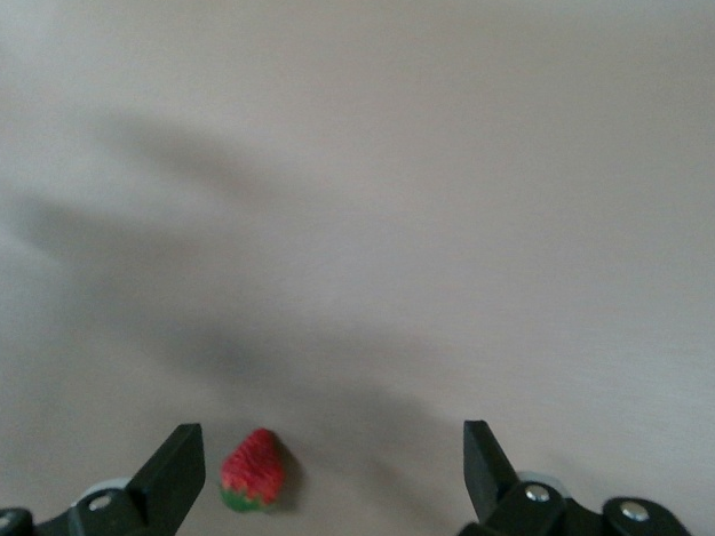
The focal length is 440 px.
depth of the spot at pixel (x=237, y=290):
10.4 inches
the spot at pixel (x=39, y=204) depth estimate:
13.1 inches
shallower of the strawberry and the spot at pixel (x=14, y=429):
the strawberry
